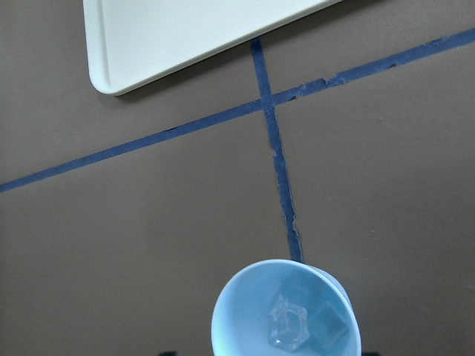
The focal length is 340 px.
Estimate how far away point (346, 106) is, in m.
0.26
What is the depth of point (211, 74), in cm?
31.1
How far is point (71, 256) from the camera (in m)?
0.34
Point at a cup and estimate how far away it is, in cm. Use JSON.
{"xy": [283, 307], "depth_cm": 22.9}
